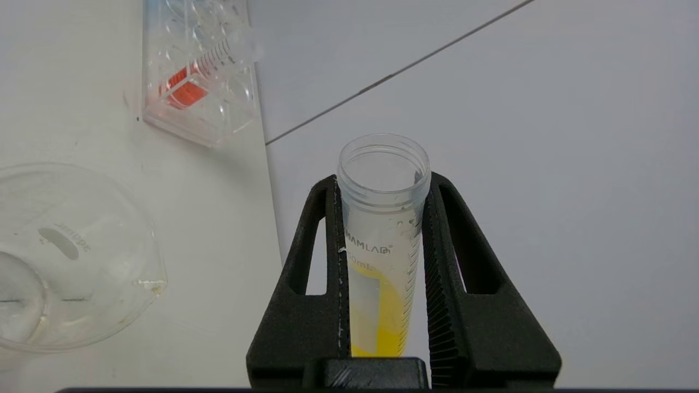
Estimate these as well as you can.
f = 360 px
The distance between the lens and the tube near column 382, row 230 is 0.12 m.
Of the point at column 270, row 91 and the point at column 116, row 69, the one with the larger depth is the point at column 270, row 91.
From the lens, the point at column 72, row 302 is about 0.23 m away.
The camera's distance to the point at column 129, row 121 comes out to 0.31 m.
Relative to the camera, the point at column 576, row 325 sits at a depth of 0.29 m.
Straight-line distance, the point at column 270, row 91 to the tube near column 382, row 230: 0.45 m.
